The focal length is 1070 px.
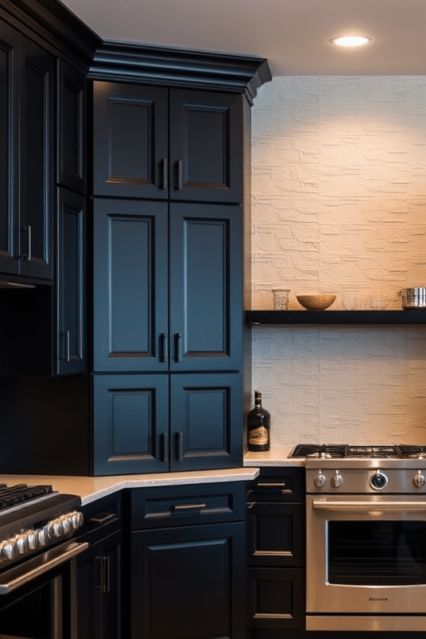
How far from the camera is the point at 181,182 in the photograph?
4.88 m

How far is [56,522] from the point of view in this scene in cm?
359

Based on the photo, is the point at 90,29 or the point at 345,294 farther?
the point at 345,294

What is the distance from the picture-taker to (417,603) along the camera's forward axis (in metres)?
5.02

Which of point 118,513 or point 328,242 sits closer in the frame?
point 118,513

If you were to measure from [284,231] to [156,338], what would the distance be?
1.24m

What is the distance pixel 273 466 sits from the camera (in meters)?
5.08

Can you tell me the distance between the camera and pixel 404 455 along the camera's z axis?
517cm

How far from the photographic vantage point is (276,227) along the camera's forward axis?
5.73m

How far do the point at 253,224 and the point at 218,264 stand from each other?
2.64ft

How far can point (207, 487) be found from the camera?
4.68 meters

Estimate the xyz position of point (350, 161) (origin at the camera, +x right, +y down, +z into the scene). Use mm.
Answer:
(729, -839, 5713)

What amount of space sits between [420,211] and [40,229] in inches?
92.4

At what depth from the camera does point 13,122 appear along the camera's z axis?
3.85m

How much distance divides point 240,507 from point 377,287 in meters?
1.55

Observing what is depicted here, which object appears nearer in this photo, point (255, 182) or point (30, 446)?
point (30, 446)

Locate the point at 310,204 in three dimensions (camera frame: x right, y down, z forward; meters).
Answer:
(0.52, -0.61, 5.72)

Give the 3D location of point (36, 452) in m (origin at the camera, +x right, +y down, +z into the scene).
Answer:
(-0.79, 0.59, 4.72)

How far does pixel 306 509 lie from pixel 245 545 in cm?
40

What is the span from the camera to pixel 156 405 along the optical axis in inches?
189

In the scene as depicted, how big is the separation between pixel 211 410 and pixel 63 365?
2.75 feet
